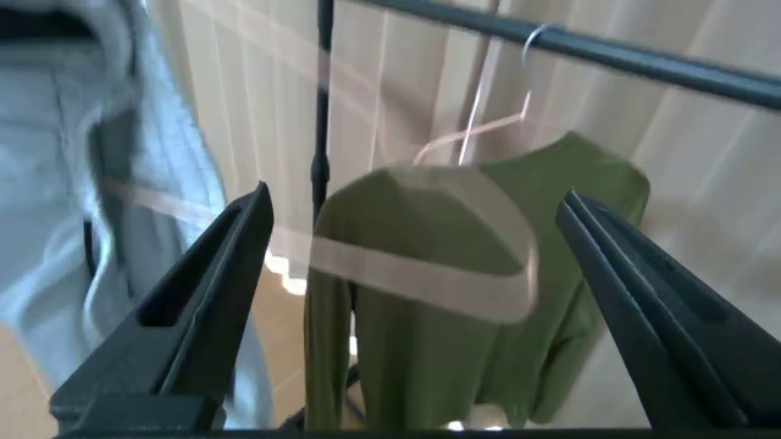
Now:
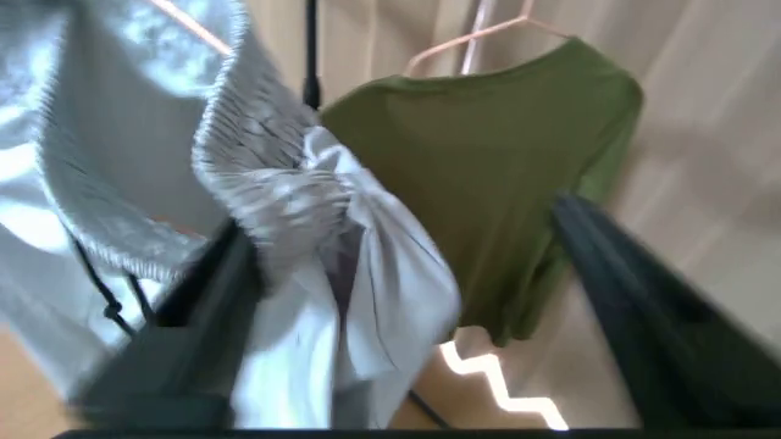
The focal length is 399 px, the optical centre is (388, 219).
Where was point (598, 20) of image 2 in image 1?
[587, 109]
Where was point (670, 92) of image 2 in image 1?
[658, 172]
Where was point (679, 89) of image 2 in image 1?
[666, 170]
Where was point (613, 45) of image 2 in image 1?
[602, 131]
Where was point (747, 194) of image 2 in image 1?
[742, 266]
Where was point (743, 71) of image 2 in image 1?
[722, 156]
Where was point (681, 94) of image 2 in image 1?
[668, 175]
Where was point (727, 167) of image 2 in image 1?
[720, 241]
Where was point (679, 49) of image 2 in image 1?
[662, 136]
